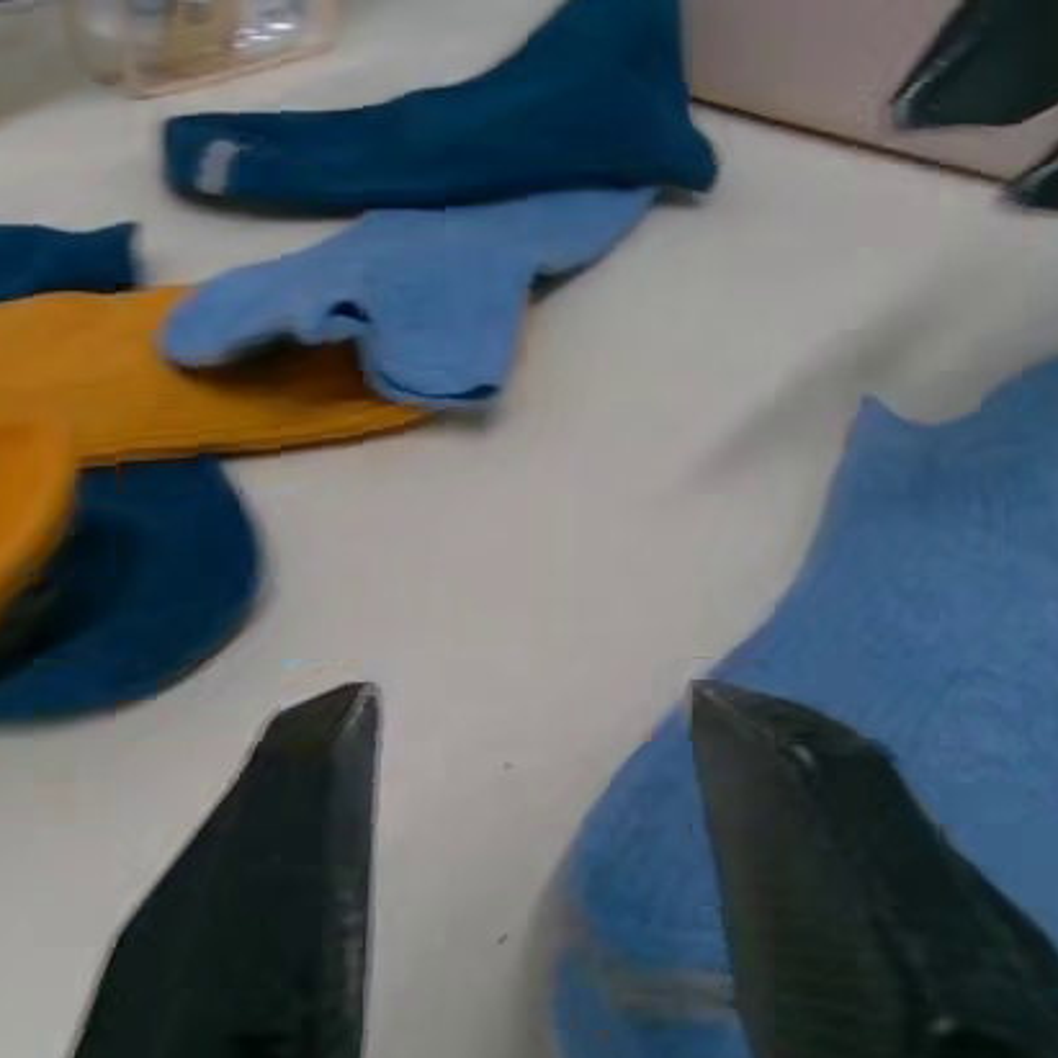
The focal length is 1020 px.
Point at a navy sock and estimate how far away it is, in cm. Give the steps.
Position in the image: (585, 109)
Edge pixels: (168, 124), (684, 92)
Apparent size = √((684 - 168)² + (124 - 92)²) = 517 px
True size ≈ 18.2 cm
Distance = focal length × true size / apparent size = 1020 × 18.2 / 517 = 35.9 cm
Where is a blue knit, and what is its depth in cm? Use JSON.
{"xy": [1020, 606], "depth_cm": 19.9}
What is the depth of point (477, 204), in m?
0.333
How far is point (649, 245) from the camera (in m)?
0.333
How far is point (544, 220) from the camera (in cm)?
32.4
